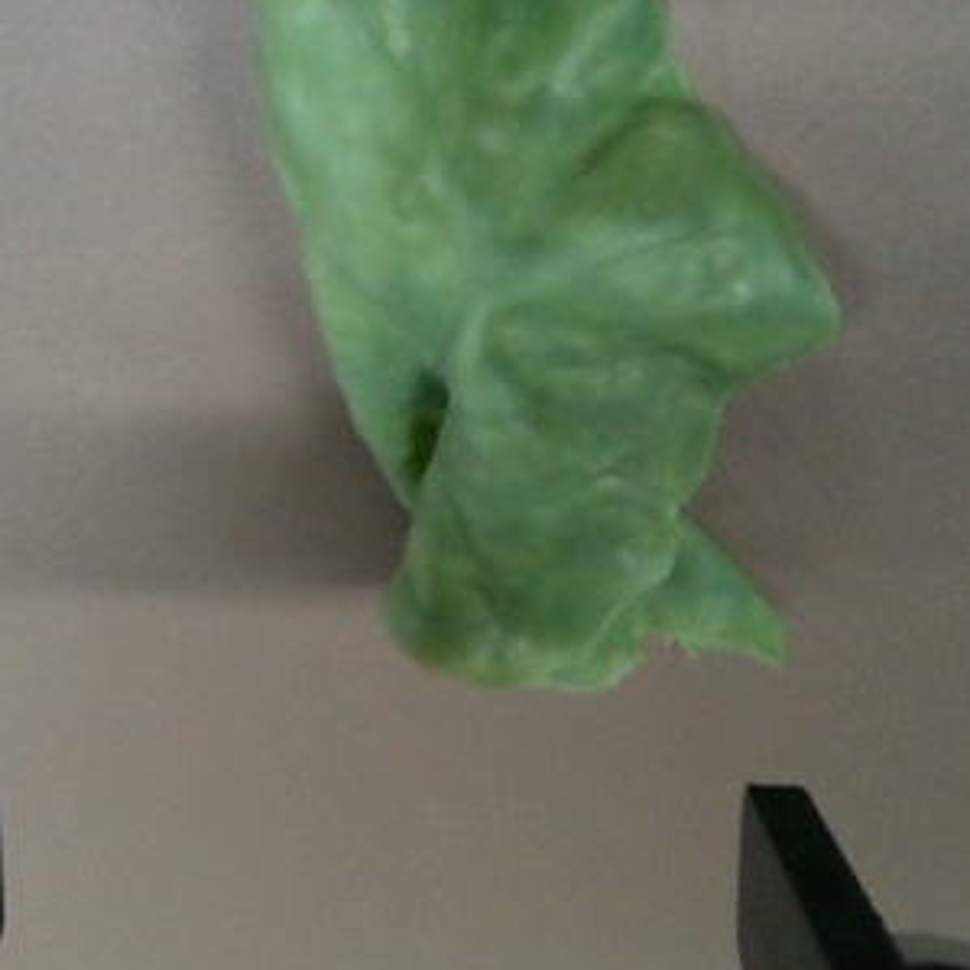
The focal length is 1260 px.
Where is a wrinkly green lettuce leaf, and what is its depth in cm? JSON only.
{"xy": [553, 261], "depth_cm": 17.7}
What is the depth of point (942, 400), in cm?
20.6
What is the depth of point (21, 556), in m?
0.225
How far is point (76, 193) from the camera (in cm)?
19.6
